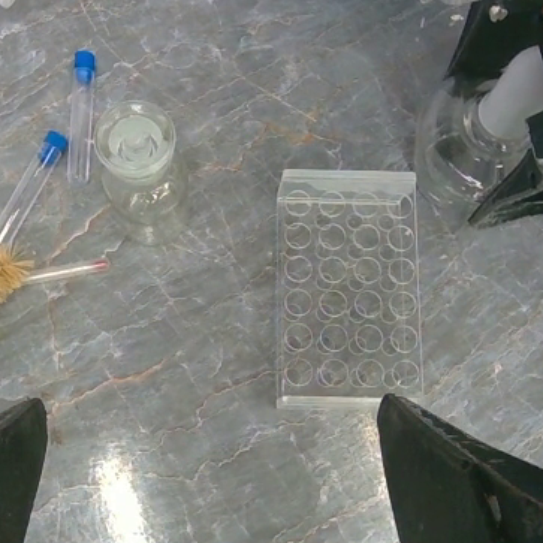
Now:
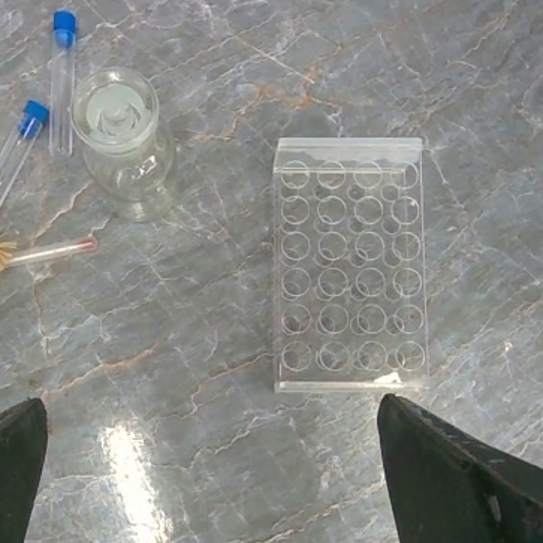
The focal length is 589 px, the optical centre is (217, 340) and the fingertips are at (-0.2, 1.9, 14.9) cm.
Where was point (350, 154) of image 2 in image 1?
[349, 186]
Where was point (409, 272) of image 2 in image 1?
[404, 296]
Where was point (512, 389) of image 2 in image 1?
[502, 409]
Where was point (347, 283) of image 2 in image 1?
[346, 306]
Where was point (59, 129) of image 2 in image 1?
[77, 158]
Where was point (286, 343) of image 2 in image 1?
[288, 360]
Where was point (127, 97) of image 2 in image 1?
[147, 128]
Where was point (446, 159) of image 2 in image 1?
[438, 193]
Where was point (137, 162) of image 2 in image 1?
[151, 188]
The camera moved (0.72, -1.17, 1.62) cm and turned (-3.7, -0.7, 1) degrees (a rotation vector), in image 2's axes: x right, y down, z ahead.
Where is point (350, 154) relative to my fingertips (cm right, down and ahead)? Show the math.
Match in image 1: (349, 186)
Lens distortion: small
With the camera's turn undone = (349, 186) rotated by (3.7, 0.7, -1) degrees = (356, 142)
Shift in y = 142 - 154 = -12 px
Pixels from centre = 142 - 340 = -198 px
Depth = (focal length × move down - pixels from centre × move ahead) / shift = (589 × (-1.17) - (-198) × 1.62) / (-12) = (-689.13 - (-320.76)) / (-12) = -368.37 / (-12) = 30.7 cm
Right of the camera = (x - centre x) × depth / focal length = (350 - 217) × 30.7 / 589 = 6.9 cm
Down from the camera = (y - centre y) × depth / focal length = (154 - 340) × 30.7 / 589 = -9.7 cm
From the fingertips = (right, down, depth) - fingertips = (6.9, -9.7, 30.7) - (-0.2, 1.9, 14.9) = (7.1, -11.6, 15.8) cm
Would closing now pinch that exact spot? no
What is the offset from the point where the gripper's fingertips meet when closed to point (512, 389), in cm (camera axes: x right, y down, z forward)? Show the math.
Match in image 1: (502, 409)
Lens distortion: small
With the camera's turn undone = (502, 409) rotated by (3.7, 0.7, -1) degrees = (510, 366)
Shift in y = 366 - 389 = -23 px
Pixels from centre = 366 - 340 = 26 px
Depth = (focal length × move down - pixels from centre × move ahead) / shift = (589 × (-1.17) - 26 × 1.62) / (-23) = (-689.13 - 42.12) / (-23) = -731.25 / (-23) = 31.8 cm
Right of the camera = (x - centre x) × depth / focal length = (512 - 217) × 31.8 / 589 = 15.9 cm
Down from the camera = (y - centre y) × depth / focal length = (389 - 340) × 31.8 / 589 = 2.6 cm
From the fingertips = (right, down, depth) - fingertips = (15.9, 2.6, 31.8) - (-0.2, 1.9, 14.9) = (16.1, 0.7, 16.9) cm
Would closing now pinch that exact spot? no
